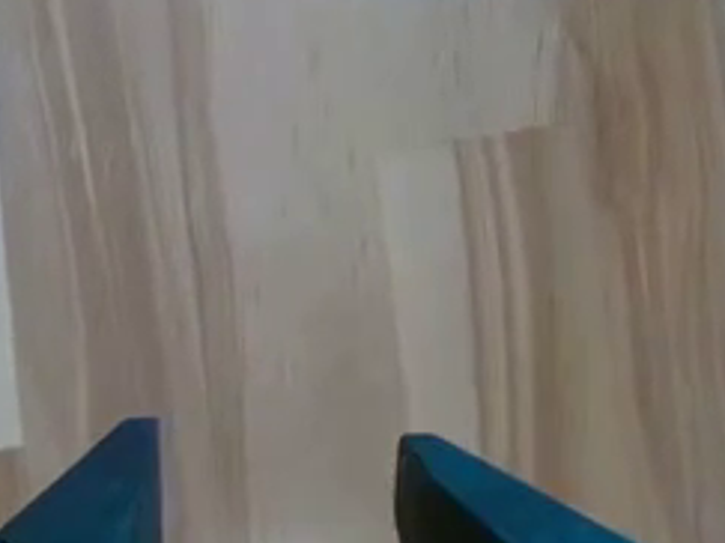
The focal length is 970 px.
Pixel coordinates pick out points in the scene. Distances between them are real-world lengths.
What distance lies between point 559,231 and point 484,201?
1.7 centimetres

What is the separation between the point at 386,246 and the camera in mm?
218

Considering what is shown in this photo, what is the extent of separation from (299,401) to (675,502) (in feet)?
0.266

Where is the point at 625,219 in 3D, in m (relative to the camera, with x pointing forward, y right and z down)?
(0.218, 0.055, -0.011)

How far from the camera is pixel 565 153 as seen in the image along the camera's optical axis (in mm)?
220

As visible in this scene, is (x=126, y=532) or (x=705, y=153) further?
(x=705, y=153)

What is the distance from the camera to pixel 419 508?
0.320ft

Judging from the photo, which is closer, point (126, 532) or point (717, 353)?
point (126, 532)

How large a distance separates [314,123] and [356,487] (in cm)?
8.2

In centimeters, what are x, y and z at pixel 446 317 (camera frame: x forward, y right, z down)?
(21.7, 1.7, 1.0)

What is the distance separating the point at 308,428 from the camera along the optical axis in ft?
0.704

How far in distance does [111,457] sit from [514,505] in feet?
0.122

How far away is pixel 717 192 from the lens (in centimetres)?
21.8

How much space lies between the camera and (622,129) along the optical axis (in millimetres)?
220

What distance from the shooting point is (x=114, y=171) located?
0.724 ft

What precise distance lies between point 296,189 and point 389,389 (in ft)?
0.161

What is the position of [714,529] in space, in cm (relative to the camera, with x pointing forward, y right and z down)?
(21.2, 7.1, 5.4)

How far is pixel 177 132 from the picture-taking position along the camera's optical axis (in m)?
0.221

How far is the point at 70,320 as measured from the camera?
217 mm

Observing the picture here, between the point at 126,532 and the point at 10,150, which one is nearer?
the point at 126,532

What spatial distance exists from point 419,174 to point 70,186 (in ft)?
0.263
